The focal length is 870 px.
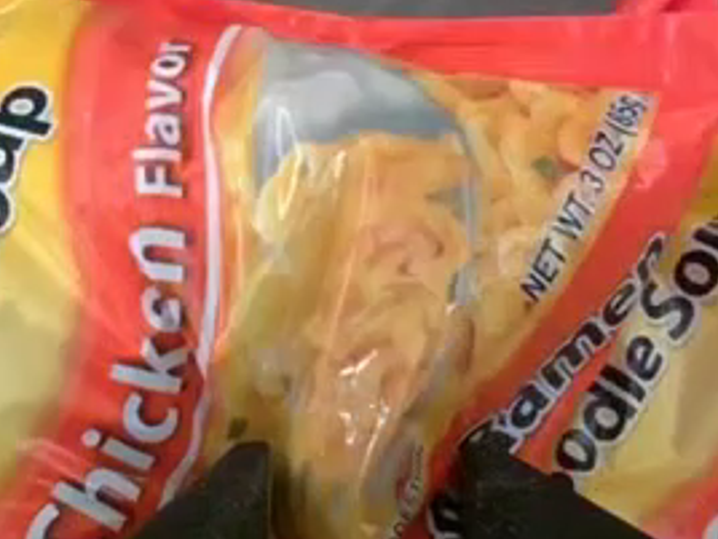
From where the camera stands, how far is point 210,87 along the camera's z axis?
113mm

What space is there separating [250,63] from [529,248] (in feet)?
0.142

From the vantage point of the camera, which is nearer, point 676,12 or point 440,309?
point 440,309

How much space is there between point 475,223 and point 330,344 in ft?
0.073

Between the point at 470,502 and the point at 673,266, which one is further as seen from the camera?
the point at 673,266

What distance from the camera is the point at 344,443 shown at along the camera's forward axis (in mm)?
96

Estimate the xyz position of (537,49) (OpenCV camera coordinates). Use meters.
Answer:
(0.024, -0.030, 0.123)

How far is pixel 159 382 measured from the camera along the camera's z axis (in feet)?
0.334

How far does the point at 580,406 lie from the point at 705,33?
0.053 metres

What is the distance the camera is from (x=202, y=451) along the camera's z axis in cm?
10.3

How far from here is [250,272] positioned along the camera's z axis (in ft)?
0.335

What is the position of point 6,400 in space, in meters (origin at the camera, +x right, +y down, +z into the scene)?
(-0.040, 0.015, 0.095)

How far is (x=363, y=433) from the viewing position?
0.095 metres

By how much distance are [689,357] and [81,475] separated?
0.078 meters

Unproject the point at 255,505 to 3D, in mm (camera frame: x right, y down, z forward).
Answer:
(-10, 24, 86)

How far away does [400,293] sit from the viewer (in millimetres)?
99

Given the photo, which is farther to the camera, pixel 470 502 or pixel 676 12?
pixel 676 12

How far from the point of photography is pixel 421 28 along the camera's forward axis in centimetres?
12.7

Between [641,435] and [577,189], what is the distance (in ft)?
0.107

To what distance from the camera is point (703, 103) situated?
118mm
